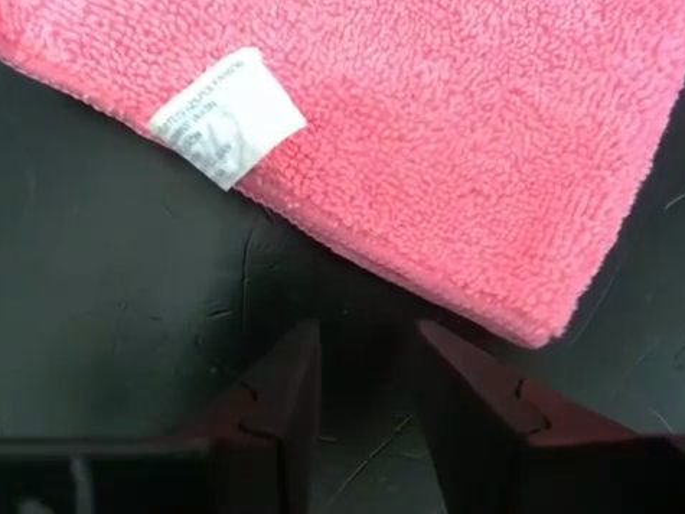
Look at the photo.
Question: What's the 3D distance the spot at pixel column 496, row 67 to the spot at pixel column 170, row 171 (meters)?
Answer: 0.088 meters

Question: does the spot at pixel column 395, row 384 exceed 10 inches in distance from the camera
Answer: No

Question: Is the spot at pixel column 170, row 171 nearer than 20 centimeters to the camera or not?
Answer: Yes

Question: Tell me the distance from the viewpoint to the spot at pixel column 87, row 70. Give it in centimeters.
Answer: 10.3 centimeters

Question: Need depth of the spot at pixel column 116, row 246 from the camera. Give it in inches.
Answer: 4.5 inches

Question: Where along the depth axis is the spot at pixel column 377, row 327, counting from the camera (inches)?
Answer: 4.8 inches

